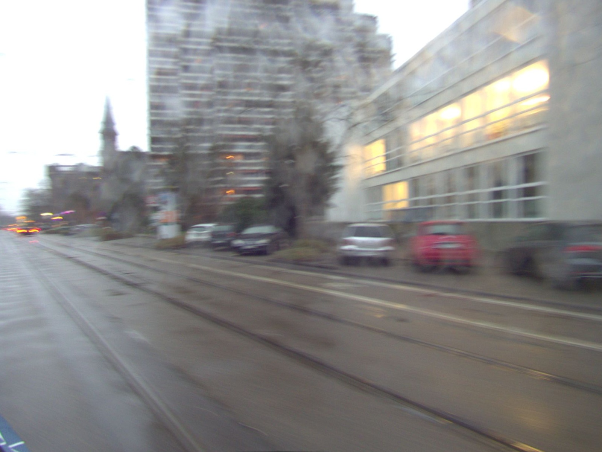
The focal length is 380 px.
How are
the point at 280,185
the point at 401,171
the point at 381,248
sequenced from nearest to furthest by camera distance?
the point at 381,248
the point at 280,185
the point at 401,171

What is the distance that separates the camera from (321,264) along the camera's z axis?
1207 centimetres

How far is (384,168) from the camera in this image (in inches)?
1175

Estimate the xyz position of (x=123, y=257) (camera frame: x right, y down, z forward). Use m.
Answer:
(-8.13, 1.41, 16.81)

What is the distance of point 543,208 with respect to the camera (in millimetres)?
15935

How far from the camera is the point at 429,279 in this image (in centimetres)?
938

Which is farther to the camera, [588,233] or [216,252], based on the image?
[216,252]

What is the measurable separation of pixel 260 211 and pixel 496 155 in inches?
621

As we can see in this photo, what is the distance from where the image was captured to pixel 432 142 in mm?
26564

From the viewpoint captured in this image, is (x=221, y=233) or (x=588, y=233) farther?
(x=221, y=233)

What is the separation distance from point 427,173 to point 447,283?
1464 centimetres

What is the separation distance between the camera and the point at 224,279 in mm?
9596

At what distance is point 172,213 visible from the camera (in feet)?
95.7

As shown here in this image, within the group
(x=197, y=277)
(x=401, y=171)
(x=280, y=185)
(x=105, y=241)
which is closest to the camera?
(x=197, y=277)

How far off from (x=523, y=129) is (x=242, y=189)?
157 feet

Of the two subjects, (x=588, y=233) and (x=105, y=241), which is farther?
(x=105, y=241)

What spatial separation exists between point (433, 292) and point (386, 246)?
2255 millimetres

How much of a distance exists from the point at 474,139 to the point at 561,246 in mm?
13378

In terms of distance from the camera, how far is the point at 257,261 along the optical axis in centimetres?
1453

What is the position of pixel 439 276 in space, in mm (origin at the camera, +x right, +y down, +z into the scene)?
(3716, 1313, 10288)

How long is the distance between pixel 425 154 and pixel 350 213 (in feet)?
32.9

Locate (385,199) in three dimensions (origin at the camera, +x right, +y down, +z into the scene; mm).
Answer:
(6563, -2031, 29768)

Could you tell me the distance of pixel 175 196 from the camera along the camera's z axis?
29414mm
